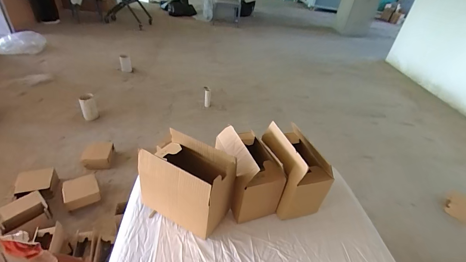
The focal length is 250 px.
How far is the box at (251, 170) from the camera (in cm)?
80.0
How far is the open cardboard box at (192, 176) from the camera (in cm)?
71.2
